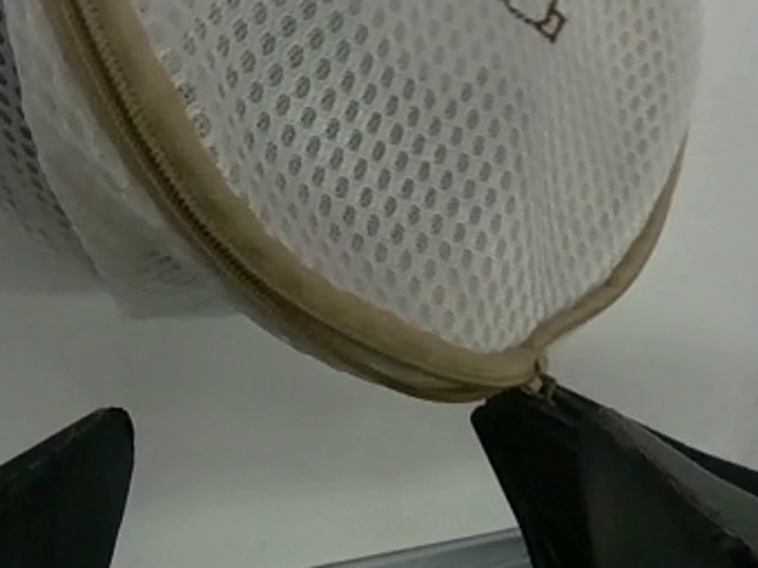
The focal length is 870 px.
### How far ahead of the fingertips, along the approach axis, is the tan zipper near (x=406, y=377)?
1.2 cm

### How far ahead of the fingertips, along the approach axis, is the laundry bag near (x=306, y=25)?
4.0 cm

